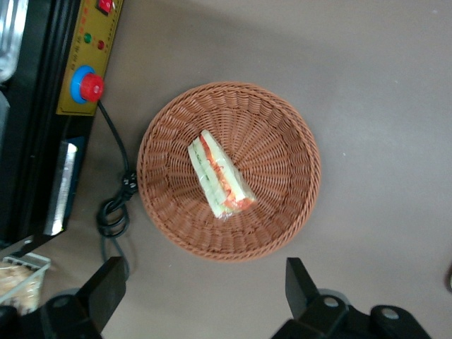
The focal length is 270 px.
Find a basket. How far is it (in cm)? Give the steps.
Position in the image: (282, 205)
Edges: (137, 171), (320, 171)
Apparent size = 320 - 137 = 183 px
True size ≈ 29.3 cm
Distance = focal length × true size / apparent size = 270 × 29.3 / 183 = 43.2 cm
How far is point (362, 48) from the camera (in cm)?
44.1
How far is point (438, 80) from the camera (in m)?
0.441
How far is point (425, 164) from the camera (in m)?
0.466
